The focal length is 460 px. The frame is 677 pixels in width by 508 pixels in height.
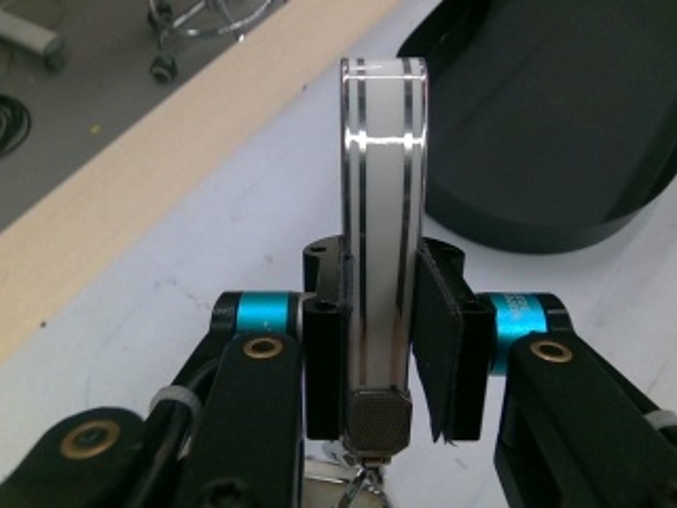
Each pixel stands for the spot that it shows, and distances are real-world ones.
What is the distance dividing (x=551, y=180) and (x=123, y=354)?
9.24 inches

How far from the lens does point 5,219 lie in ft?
3.209

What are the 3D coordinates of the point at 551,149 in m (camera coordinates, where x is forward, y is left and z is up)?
(0.255, -0.118, 0.058)

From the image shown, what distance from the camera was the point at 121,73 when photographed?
45.31 inches

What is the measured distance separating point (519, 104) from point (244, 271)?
18.6cm

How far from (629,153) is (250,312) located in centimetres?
25.2

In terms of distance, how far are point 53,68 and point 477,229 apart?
1.323 m

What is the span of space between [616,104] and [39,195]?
3.633 ft

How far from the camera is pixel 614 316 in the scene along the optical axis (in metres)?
0.214

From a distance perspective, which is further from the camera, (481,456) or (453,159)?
(453,159)

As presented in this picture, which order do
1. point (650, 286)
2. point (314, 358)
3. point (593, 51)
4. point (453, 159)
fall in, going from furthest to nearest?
point (593, 51), point (453, 159), point (650, 286), point (314, 358)

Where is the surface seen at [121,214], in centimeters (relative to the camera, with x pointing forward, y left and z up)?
(26.5, 12.7, 2.3)

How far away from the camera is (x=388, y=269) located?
8.7 centimetres

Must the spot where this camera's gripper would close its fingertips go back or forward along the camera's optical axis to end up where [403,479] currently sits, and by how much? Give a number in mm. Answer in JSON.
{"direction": "forward", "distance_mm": 76}

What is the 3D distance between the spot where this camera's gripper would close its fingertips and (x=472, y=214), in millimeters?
118

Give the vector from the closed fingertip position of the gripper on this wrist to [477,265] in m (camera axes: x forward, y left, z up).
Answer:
(0.114, -0.059, 0.001)

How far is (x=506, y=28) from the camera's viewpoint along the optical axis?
299 millimetres

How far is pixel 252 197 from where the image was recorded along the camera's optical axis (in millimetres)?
250

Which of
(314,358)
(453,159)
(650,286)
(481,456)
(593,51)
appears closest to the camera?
(314,358)

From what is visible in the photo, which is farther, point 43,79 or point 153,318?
point 43,79

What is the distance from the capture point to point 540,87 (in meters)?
0.275

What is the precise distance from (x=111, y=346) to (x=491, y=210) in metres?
0.202

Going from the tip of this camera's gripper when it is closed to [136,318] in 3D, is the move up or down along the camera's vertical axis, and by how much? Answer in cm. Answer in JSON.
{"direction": "down", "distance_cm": 2.5}

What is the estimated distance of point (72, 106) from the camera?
110.8 centimetres

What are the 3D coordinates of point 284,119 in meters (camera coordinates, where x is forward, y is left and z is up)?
(0.273, 0.032, 0.080)

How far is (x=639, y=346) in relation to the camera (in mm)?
207

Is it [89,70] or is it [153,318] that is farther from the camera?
[89,70]
